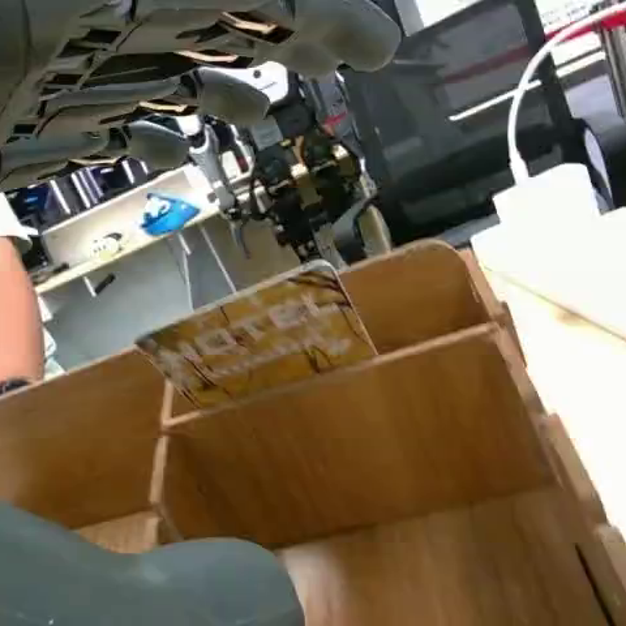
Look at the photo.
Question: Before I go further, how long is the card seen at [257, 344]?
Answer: 5 centimeters

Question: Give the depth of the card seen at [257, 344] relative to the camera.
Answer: 14 centimeters

